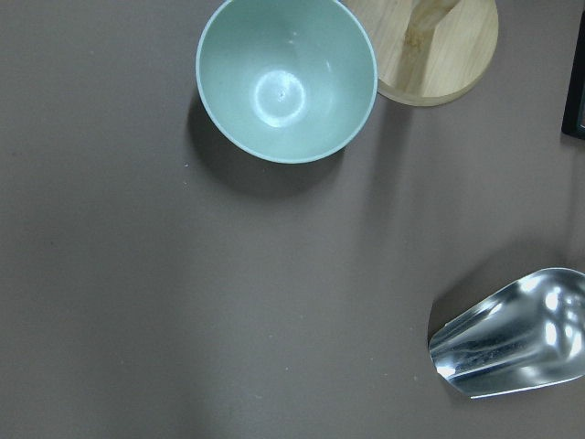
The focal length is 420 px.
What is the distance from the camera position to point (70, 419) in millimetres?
329

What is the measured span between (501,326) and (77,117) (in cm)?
39.9

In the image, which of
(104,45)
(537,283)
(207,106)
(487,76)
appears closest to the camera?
(207,106)

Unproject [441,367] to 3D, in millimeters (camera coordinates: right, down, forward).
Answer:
(130, 131, 372)

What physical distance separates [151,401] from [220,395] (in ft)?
0.180

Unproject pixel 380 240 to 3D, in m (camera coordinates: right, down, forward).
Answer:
(0.077, 0.019, 0.373)

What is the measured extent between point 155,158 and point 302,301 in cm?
17.0

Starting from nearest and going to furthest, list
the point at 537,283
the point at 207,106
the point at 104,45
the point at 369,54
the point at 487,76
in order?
the point at 207,106 → the point at 369,54 → the point at 104,45 → the point at 537,283 → the point at 487,76

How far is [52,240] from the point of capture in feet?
1.093

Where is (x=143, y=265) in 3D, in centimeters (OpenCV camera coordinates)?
(-12.2, 3.9, 34.2)

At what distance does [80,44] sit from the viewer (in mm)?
343

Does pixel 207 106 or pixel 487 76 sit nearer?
pixel 207 106

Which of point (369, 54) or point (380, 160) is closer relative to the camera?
point (369, 54)

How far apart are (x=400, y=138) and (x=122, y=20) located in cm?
25.7

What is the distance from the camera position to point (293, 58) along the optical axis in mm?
360

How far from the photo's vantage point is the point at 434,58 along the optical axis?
1.252 feet

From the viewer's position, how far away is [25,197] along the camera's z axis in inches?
13.05

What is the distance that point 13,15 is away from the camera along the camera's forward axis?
33.6 cm

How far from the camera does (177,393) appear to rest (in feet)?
1.121

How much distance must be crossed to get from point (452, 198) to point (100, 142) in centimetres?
30.7

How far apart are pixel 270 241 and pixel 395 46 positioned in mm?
206

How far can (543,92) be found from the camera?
40.4cm

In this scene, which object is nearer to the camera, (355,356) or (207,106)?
(207,106)
